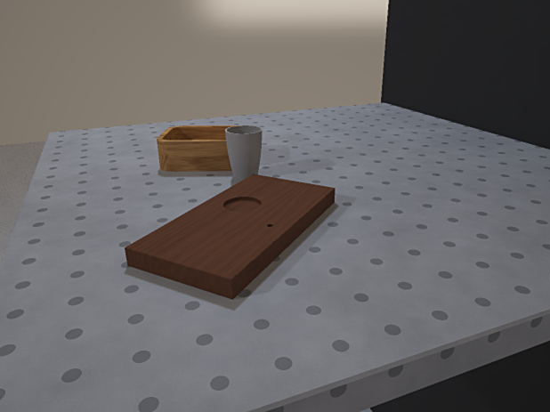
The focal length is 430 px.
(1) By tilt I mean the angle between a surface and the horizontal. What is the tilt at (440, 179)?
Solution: 0 deg
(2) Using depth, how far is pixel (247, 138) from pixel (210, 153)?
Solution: 7.4 centimeters
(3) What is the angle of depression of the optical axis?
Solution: 24 deg
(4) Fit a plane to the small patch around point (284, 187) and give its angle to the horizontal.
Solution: 0 deg
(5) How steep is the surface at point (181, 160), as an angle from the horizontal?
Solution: 90 deg
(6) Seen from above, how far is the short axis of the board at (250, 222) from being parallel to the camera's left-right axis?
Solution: 29 deg
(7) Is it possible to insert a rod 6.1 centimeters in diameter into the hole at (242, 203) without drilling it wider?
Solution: no
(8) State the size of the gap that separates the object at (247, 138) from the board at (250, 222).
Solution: 2.5 centimeters
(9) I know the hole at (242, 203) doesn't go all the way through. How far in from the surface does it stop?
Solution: 0.4 centimeters
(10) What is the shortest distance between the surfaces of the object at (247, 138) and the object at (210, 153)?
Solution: 0.5 centimeters
